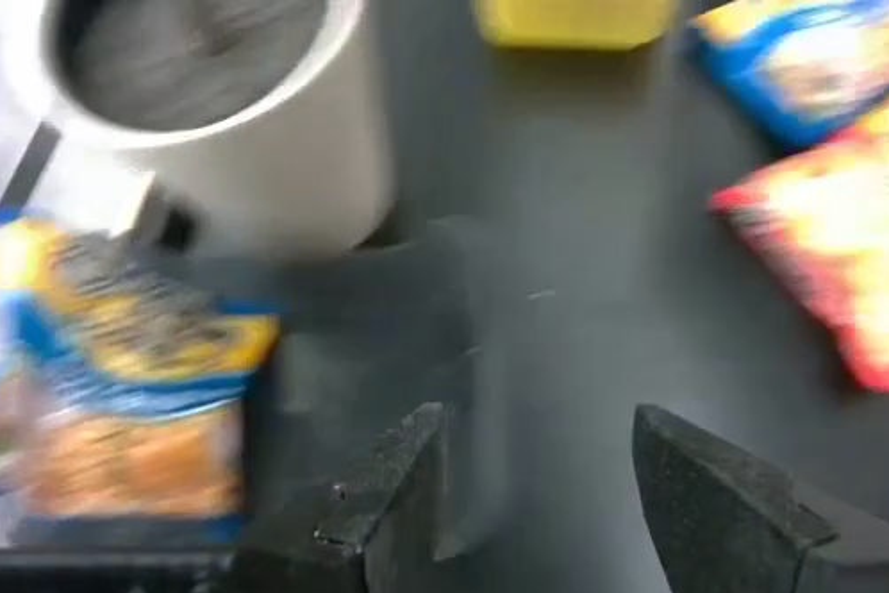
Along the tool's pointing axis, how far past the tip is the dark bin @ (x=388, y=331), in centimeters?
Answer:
About 19.8 centimeters, forward only.
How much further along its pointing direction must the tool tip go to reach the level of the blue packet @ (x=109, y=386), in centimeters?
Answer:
About 10.9 centimeters along the axis.
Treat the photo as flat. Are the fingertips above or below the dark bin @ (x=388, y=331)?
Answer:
The fingertips appear below the dark bin @ (x=388, y=331) in the photo.
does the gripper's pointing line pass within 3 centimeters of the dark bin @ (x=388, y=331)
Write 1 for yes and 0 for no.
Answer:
0
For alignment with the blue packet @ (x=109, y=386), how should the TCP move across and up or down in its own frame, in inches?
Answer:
The gripper should go 6.3 inches left and 1.8 inches down.
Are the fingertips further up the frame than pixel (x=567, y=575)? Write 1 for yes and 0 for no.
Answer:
1.
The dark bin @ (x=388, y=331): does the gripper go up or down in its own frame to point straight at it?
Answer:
For pointing at the dark bin @ (x=388, y=331), the required vertical shift in the end effector's frame is down.
